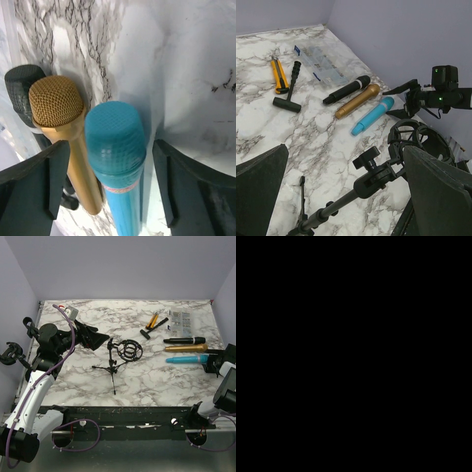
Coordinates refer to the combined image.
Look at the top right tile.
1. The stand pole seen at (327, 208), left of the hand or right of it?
Left.
